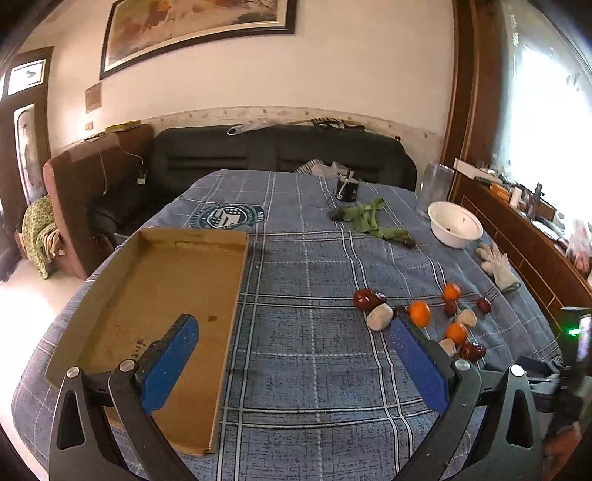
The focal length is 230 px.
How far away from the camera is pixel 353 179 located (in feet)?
1.859

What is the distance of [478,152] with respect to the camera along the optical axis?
869 millimetres

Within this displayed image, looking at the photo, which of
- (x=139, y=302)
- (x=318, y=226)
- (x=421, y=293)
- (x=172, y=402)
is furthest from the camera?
(x=318, y=226)

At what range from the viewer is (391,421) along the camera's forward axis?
158mm

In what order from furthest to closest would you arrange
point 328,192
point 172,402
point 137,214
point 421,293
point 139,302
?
point 137,214 → point 328,192 → point 421,293 → point 139,302 → point 172,402

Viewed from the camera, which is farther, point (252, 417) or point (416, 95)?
point (416, 95)

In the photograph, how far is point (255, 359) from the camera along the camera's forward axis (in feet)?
0.705

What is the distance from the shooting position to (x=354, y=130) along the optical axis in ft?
4.260

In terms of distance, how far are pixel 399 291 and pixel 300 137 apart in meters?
1.212

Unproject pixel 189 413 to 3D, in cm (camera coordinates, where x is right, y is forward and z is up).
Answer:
(-9.6, 15.1, -15.1)

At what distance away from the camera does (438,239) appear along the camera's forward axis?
443 millimetres

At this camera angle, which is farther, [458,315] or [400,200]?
[400,200]

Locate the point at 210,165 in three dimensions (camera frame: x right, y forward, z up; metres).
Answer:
(-0.547, 1.330, 0.540)

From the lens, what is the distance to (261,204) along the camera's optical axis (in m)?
0.520

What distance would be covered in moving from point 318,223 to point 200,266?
24.4cm

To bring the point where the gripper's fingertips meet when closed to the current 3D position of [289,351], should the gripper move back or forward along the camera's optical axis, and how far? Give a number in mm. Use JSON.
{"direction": "forward", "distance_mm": 97}

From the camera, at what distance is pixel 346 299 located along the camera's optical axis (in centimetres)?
29.7

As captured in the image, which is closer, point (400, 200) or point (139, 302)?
point (139, 302)

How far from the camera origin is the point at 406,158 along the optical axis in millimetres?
1250

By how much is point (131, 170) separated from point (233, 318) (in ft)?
5.305

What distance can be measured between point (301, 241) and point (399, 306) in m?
0.200

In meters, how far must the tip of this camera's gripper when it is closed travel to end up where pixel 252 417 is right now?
0.127

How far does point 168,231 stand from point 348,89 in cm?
149.2

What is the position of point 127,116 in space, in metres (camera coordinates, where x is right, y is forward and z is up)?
(-1.489, 1.354, 1.179)

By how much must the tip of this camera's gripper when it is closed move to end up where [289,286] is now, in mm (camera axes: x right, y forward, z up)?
(-7, 179, -17)

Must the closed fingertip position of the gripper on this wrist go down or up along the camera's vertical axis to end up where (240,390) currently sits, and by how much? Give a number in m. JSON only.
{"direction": "down", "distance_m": 0.101}

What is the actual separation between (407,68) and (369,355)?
5.789 feet
